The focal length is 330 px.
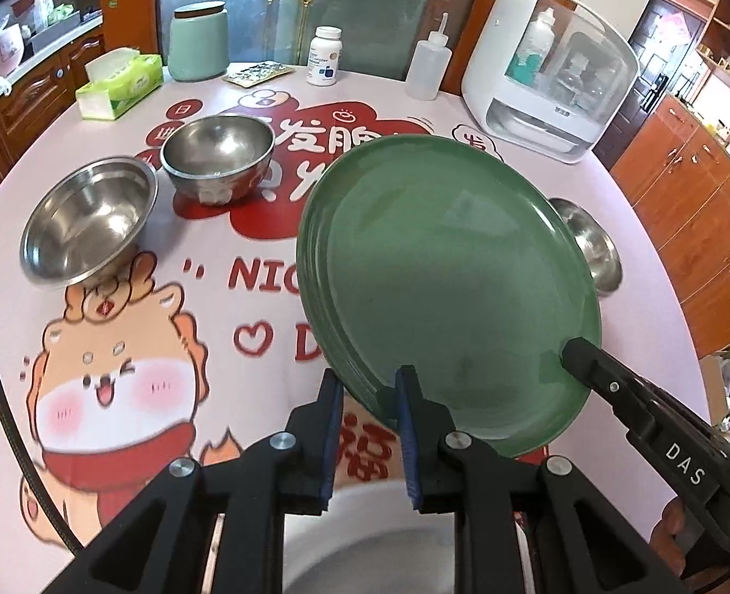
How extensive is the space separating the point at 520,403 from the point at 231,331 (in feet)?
0.661

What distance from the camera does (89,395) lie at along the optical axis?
180mm

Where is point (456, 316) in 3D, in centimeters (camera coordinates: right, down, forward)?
(4.4, 1.0, 15.7)

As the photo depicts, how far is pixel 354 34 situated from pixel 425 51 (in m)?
0.167

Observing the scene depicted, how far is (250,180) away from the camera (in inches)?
10.45

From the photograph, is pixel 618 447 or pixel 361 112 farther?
pixel 361 112

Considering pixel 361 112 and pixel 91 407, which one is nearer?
pixel 91 407

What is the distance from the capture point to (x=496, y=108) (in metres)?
0.439

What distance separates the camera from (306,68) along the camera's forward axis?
0.499 metres

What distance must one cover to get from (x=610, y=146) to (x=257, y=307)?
3.104 meters

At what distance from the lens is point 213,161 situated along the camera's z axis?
0.939ft

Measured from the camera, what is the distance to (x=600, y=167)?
22.50 inches

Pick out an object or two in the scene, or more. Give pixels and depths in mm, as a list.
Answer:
- green plate (447, 279): 163 mm
- worktop (258, 414): 210 mm

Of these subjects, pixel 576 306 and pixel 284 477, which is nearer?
pixel 284 477

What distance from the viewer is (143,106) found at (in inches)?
14.50

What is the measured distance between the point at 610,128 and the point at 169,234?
3.197 metres

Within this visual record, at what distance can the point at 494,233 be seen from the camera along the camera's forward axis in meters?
0.182

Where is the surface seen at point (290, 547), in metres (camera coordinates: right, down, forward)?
(-0.046, 0.154, 0.158)
